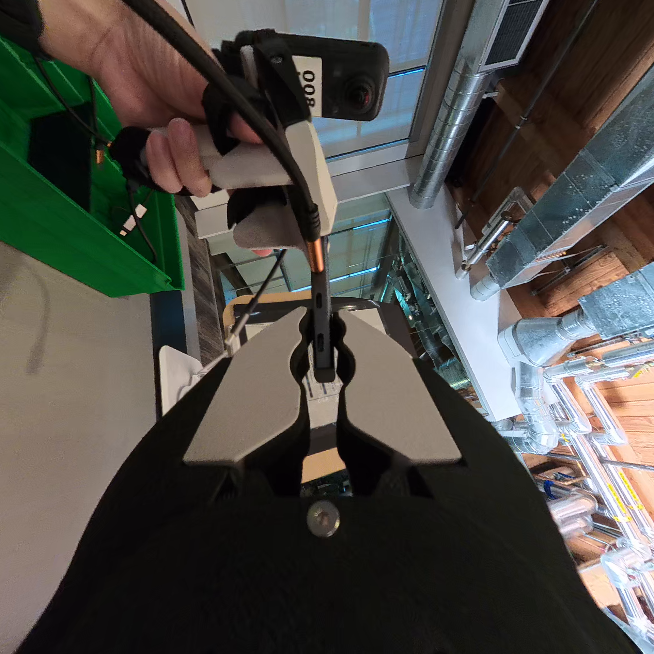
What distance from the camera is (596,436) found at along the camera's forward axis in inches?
89.71

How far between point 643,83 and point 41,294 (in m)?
2.245

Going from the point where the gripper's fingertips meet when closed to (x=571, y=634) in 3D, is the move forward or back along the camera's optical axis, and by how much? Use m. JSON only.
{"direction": "back", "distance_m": 0.107}

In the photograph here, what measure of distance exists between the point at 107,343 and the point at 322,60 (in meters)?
0.406

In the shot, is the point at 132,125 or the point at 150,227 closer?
the point at 132,125

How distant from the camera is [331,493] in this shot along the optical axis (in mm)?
4041

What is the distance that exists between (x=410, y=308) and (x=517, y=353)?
7.151 ft

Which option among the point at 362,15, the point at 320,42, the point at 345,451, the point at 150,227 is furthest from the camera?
the point at 362,15

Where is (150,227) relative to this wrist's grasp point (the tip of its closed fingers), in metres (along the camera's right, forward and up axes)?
(-0.289, 0.305, 0.157)

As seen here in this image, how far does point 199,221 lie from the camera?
3.324 m

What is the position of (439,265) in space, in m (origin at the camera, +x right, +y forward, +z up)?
(1.294, 3.153, 0.703)

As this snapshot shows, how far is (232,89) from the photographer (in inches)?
3.32

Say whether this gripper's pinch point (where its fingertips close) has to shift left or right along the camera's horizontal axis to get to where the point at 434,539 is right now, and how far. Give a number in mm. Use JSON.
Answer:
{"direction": "right", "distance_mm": 20}

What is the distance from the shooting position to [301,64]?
19.4cm

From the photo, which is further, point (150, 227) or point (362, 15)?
point (362, 15)

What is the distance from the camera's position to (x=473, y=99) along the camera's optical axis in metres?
2.291

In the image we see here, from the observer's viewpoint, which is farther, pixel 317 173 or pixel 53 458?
pixel 53 458

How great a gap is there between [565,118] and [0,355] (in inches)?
132.99

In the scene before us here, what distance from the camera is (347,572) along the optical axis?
0.143ft

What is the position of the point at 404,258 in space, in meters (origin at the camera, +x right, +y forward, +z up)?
(1.185, 4.213, 1.059)

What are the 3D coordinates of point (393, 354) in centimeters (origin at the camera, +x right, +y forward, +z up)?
(2.4, 9.7, -1.0)

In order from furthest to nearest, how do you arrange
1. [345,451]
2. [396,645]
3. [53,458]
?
[53,458] → [345,451] → [396,645]

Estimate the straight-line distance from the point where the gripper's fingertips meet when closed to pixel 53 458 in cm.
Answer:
31.8

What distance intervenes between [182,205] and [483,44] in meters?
2.964

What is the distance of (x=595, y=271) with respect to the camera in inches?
93.20

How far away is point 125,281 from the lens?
369mm

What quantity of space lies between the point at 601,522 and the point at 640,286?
8.336 feet
